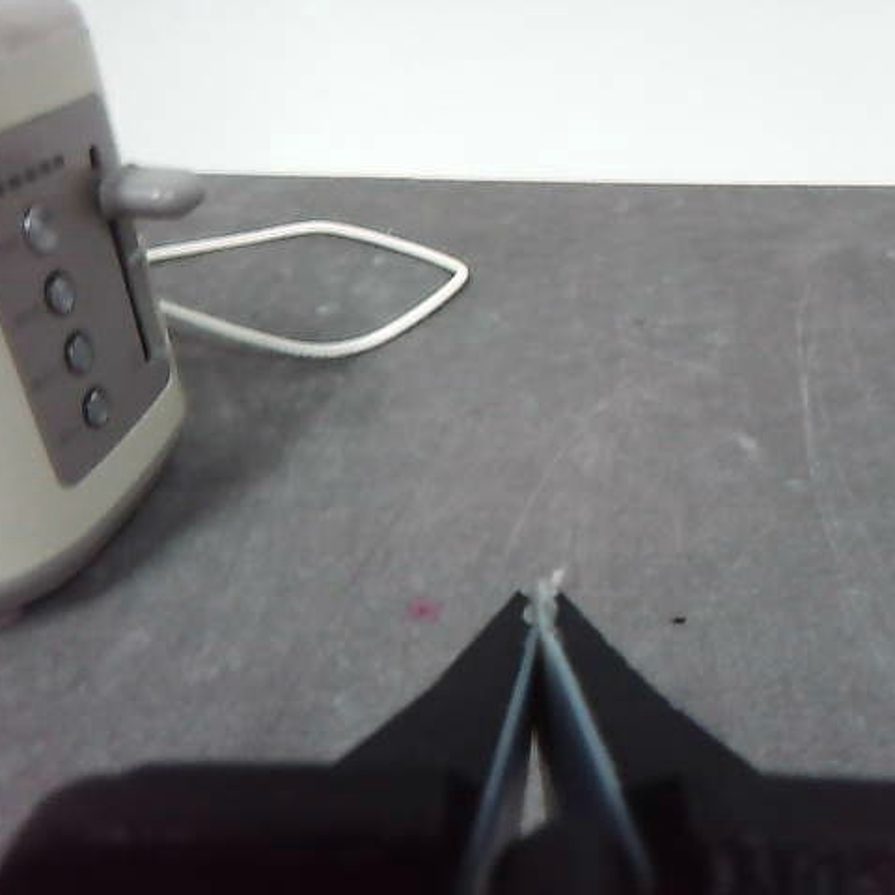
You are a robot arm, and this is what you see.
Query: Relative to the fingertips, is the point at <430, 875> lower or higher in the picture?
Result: lower
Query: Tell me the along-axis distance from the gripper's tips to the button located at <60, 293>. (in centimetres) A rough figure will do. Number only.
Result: 14
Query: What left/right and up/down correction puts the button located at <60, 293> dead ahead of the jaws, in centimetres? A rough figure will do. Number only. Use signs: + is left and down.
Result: (15, -2)
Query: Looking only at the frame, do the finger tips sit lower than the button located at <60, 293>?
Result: yes
